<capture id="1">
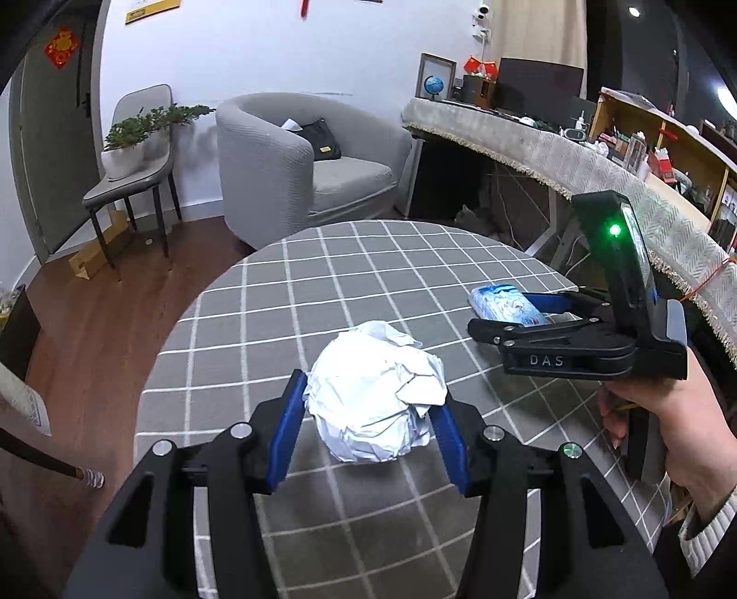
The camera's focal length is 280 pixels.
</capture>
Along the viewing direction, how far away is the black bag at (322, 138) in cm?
about 111.1 cm
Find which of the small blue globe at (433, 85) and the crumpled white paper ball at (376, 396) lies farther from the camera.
the small blue globe
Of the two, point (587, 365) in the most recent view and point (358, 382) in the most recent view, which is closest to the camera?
point (358, 382) in the most recent view
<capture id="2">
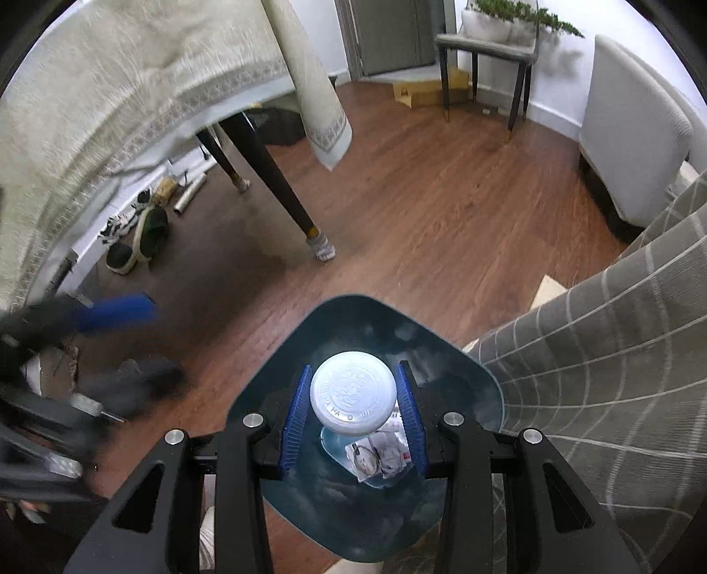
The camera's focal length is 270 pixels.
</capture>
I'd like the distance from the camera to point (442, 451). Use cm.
about 6.6 cm
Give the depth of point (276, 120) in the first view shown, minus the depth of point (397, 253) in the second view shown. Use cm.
37.6 cm
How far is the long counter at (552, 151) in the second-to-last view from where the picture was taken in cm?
about 66.9 cm
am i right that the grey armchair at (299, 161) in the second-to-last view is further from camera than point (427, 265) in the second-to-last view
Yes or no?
yes
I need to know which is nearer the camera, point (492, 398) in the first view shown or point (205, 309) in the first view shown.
point (492, 398) in the first view shown
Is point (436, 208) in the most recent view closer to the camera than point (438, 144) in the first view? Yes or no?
yes
